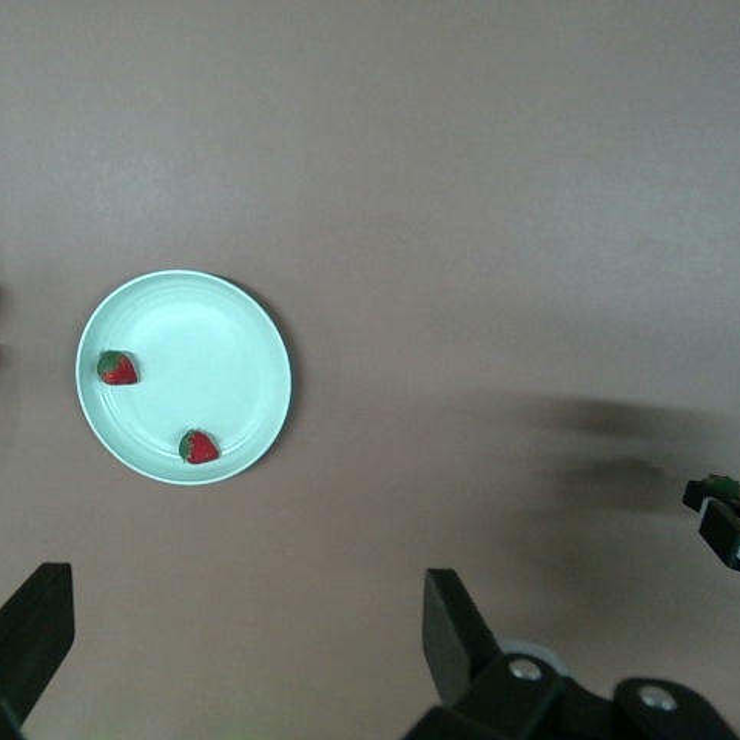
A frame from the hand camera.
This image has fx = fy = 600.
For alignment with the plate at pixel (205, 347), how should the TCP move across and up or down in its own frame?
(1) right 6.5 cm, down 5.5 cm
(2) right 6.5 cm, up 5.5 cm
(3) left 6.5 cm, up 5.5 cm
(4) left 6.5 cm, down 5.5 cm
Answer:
3
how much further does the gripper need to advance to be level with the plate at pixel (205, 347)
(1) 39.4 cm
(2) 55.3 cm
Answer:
1
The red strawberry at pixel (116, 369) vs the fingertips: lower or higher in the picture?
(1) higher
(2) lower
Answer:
1
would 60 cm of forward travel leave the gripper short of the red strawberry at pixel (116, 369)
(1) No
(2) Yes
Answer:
1
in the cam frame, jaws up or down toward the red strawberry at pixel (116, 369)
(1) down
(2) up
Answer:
2
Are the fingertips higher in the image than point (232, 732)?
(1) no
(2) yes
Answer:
2
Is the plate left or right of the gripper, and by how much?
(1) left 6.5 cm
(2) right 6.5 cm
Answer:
1
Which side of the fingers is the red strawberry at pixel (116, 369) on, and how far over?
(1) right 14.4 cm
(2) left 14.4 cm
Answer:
2
